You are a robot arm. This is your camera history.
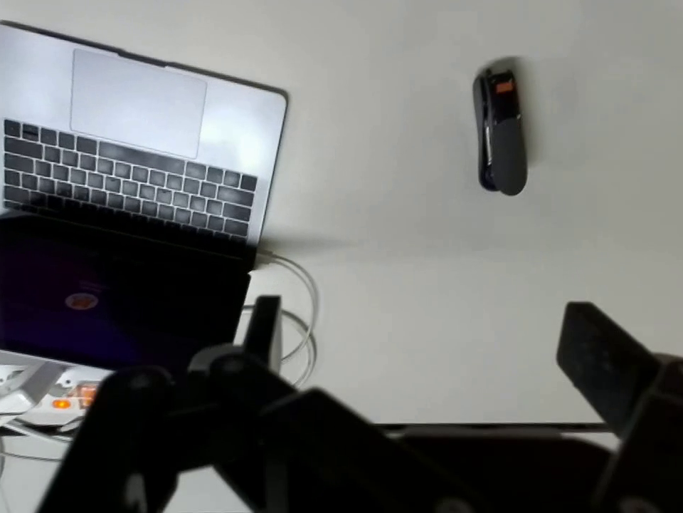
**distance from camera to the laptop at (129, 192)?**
I'd estimate 58.1 cm.

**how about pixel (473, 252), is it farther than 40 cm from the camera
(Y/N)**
Y

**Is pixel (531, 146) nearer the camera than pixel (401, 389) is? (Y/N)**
Y

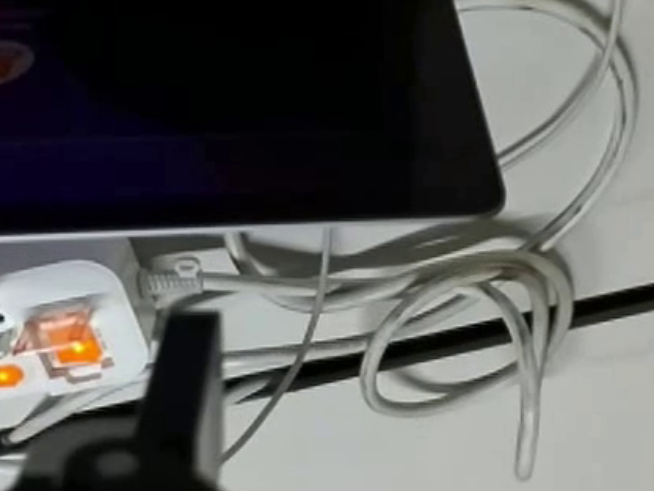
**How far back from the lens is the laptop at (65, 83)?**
The depth is 35.3 cm.

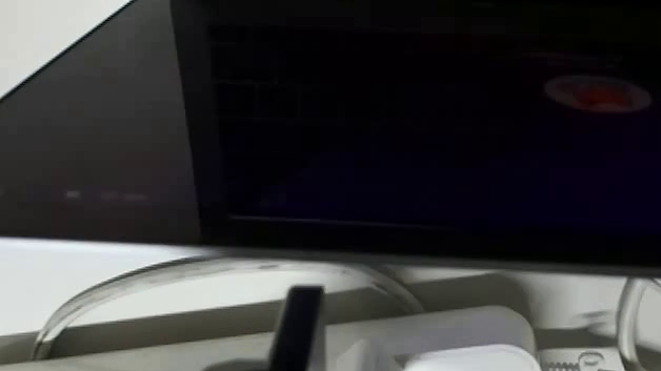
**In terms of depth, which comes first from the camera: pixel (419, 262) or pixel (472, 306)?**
Pixel (419, 262) is in front.

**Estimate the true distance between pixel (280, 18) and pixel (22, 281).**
It comes to 22.1 cm.

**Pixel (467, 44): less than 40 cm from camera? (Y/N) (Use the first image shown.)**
N

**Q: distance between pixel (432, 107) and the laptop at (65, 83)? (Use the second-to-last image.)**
It comes to 11.3 cm.

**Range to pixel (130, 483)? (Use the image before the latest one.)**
I'd say 11.2 cm.

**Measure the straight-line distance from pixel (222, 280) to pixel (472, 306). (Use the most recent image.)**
Approximately 12.6 cm.

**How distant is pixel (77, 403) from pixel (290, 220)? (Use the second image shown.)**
About 33.2 cm.

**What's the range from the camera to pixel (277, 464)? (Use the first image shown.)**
I'd say 9.5 cm.

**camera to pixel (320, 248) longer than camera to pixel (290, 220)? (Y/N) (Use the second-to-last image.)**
Y

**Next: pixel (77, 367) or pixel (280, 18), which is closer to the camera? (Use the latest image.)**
pixel (280, 18)

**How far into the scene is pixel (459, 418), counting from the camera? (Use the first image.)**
Close to 74.1 cm.

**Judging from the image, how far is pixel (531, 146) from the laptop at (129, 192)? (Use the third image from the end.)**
They're about 45.4 cm apart.

